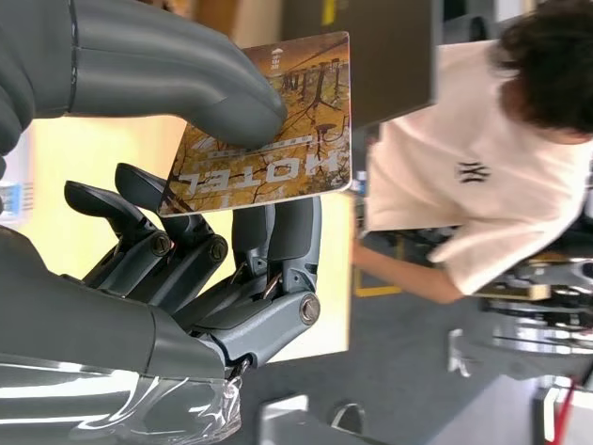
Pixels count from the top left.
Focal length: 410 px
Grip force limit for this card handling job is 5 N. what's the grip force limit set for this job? 5 N
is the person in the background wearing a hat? No, their dark hair is uncovered.
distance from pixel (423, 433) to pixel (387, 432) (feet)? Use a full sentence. Pixel (423, 433) and pixel (387, 432) sit about 1.7 ft from each other.
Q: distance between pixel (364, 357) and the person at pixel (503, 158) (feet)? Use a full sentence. In the real scene, pixel (364, 357) and the person at pixel (503, 158) are separated by 5.6 ft, point to point.
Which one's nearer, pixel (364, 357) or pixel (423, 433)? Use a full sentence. When pixel (364, 357) and pixel (423, 433) are compared by distance to the camera, the closer is pixel (364, 357).
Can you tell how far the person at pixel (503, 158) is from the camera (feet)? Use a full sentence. The person at pixel (503, 158) sits 2.8 ft from the camera.
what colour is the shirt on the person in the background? Cream / off-white
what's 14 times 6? 84
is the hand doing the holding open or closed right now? Partly closed, thumb on the card
